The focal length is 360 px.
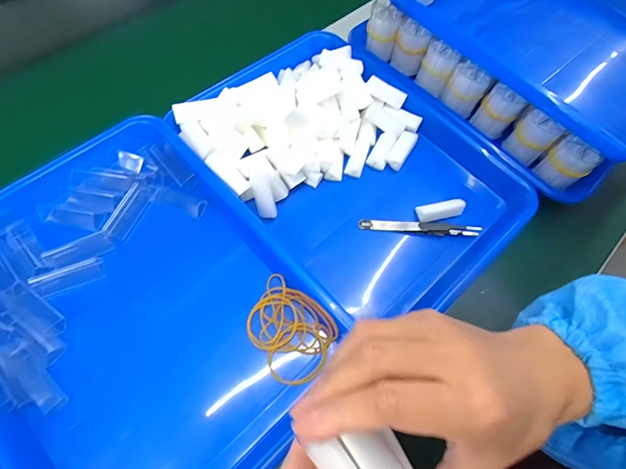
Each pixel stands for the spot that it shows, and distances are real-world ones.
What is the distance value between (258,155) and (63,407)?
265mm

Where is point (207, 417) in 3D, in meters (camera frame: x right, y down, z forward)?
(-0.085, 0.147, 0.288)

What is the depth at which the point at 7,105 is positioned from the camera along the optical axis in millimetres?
1073

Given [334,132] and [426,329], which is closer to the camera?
[426,329]

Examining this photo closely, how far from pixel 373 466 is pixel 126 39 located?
1.349m

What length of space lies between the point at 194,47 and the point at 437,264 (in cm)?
117.0

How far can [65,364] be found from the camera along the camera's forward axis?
28.6 centimetres

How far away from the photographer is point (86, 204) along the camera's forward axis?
34.1 centimetres

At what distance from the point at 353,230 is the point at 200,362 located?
18.7cm

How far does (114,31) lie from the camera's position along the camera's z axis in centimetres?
110.7

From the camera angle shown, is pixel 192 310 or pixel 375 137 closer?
pixel 192 310

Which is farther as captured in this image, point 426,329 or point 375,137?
point 375,137

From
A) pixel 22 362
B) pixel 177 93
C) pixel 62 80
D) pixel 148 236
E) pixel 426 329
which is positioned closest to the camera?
pixel 426 329

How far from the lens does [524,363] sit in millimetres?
201

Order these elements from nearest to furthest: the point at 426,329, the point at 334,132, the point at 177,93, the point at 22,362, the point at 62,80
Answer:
the point at 426,329
the point at 22,362
the point at 334,132
the point at 62,80
the point at 177,93

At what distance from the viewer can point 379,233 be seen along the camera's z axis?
1.171 feet

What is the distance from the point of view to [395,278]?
34.2cm

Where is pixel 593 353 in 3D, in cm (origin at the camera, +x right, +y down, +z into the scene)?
(16.0, 6.8, 20.4)

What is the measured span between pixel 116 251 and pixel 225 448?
0.196 meters

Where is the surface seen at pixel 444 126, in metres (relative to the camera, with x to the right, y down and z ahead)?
(0.145, -0.119, 0.395)

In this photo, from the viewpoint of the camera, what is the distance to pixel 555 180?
386 mm

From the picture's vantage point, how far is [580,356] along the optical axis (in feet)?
0.683

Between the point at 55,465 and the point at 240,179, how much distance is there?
0.864ft
